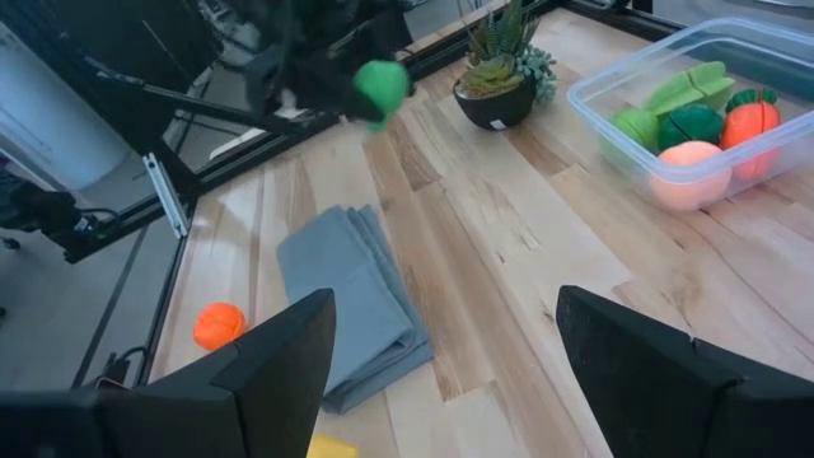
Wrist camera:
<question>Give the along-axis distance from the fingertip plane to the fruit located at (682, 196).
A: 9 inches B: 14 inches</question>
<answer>A</answer>
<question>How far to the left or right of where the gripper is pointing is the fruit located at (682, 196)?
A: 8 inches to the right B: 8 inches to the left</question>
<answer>A</answer>
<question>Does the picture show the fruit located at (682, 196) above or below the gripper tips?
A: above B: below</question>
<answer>A</answer>
